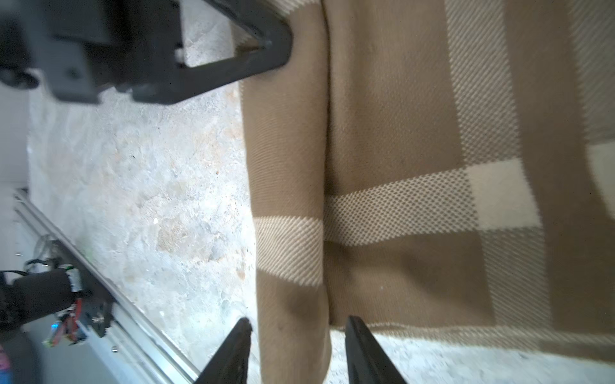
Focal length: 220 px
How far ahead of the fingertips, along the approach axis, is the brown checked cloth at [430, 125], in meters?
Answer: 0.068 m
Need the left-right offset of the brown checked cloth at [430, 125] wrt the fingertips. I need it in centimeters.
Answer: right 7.5 cm
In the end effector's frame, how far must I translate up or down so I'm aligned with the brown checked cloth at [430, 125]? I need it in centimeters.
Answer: up 6.9 cm
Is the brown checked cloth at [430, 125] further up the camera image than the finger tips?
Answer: yes
